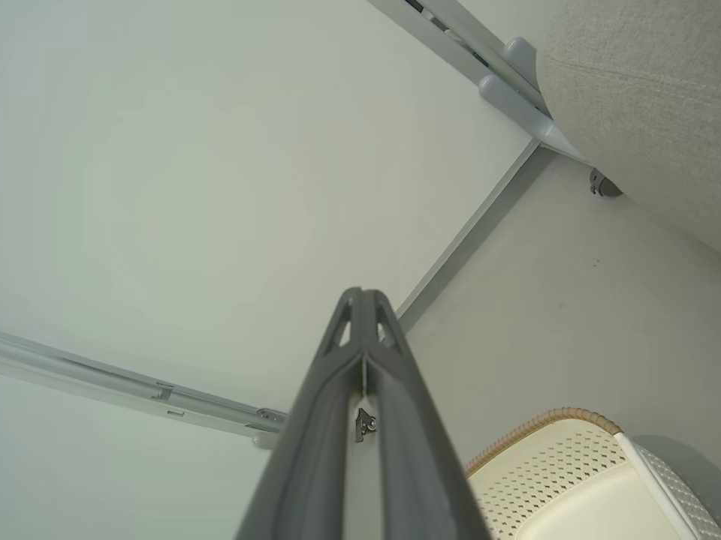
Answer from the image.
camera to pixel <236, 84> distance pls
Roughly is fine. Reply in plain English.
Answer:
The camera sees pixel <236, 84> at a depth of 58 cm.
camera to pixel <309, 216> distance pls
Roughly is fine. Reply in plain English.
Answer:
The camera sees pixel <309, 216> at a depth of 72 cm.
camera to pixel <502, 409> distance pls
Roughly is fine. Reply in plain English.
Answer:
The camera sees pixel <502, 409> at a depth of 61 cm.
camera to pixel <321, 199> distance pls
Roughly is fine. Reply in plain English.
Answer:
The camera sees pixel <321, 199> at a depth of 70 cm.
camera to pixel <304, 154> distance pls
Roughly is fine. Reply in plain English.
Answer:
The camera sees pixel <304, 154> at a depth of 65 cm.
